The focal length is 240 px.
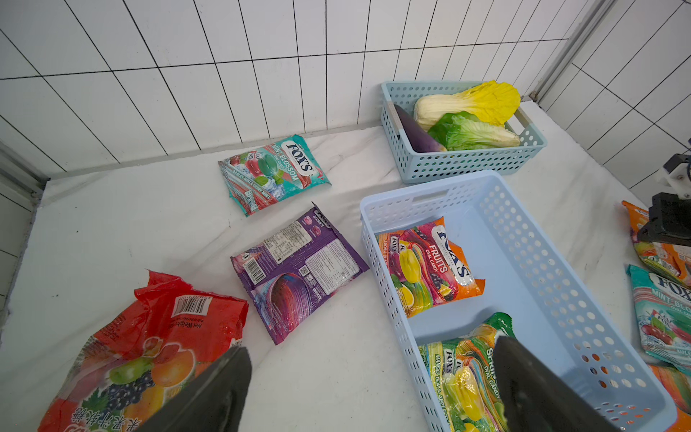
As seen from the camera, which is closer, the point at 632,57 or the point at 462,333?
the point at 462,333

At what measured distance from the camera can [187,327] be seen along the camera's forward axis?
0.265 meters

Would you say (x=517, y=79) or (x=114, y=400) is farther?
(x=517, y=79)

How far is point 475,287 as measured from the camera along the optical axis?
35.1cm

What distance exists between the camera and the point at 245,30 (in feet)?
1.171

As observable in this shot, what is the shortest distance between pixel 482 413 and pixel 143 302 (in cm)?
39.9

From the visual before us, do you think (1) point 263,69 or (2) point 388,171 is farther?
(2) point 388,171

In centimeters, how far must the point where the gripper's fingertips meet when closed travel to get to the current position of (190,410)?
5.5

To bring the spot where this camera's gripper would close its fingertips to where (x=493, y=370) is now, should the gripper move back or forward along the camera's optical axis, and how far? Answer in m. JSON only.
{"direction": "back", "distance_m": 0.018}

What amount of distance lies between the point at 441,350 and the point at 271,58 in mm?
473

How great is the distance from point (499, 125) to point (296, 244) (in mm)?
461

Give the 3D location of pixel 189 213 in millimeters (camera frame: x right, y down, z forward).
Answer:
(-270, -6, 388)

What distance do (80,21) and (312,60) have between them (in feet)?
0.947

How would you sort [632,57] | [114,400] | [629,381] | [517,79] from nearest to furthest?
[114,400]
[629,381]
[632,57]
[517,79]

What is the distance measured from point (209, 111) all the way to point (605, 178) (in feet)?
2.818

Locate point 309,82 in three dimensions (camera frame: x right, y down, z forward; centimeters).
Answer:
(-8.8, -22.9, 44.1)

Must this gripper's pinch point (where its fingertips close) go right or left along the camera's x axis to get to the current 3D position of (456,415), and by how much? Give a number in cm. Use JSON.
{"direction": "right", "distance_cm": 11.2}

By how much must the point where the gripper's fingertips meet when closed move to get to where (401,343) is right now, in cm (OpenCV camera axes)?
(5.7, 10.5, 22.3)

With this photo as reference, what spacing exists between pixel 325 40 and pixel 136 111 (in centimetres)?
32.3

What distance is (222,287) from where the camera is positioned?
0.338m

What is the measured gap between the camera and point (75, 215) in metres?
0.363

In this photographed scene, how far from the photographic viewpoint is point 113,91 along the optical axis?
0.359 m

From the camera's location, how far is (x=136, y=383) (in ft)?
0.734

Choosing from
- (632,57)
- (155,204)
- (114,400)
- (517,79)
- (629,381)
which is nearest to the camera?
(114,400)

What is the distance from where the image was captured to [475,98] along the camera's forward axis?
19.62 inches

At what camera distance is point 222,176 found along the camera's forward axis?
0.431 metres

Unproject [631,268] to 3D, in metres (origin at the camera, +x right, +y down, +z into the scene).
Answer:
(0.490, 0.085, 0.434)
